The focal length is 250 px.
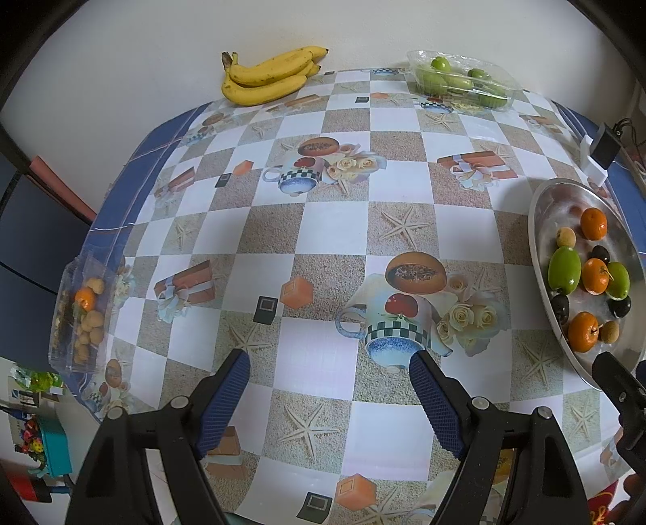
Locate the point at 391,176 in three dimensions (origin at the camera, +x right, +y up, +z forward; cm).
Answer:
(6.9, 11.7, 24.5)

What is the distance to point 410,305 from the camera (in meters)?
0.194

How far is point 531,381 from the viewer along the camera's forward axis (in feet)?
0.482

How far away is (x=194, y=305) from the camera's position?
0.779ft

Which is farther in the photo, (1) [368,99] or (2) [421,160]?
(1) [368,99]

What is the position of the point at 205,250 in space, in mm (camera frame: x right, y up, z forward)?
(-141, 40, 261)

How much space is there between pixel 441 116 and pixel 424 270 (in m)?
0.248

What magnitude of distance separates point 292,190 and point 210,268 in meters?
0.126

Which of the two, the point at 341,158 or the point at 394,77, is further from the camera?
the point at 394,77

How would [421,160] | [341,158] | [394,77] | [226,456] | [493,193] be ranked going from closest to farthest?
[226,456]
[493,193]
[421,160]
[341,158]
[394,77]

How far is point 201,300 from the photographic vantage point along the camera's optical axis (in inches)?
9.36

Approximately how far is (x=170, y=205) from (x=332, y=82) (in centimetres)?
36.6

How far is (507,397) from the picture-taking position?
149 millimetres

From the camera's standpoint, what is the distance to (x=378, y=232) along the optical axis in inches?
8.84

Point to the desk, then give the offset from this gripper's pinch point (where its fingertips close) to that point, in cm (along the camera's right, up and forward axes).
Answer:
(323, 226), offset (-0.3, 9.1, 10.8)

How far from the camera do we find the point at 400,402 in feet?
0.556

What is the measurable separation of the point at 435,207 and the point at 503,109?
0.295 meters

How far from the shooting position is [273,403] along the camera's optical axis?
188 mm
